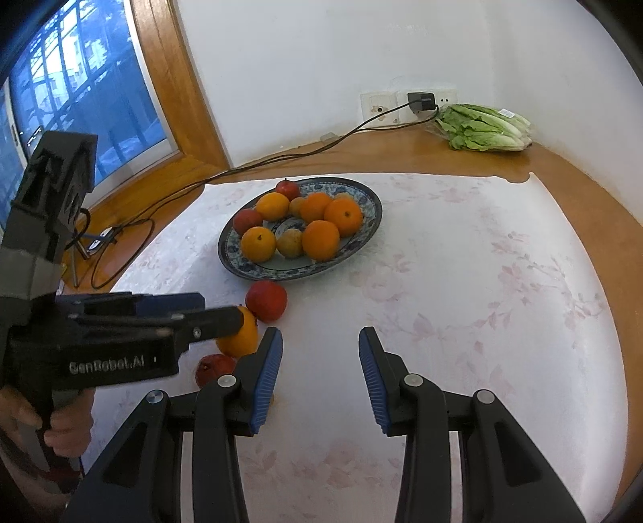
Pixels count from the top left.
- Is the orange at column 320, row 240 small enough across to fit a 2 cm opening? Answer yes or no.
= No
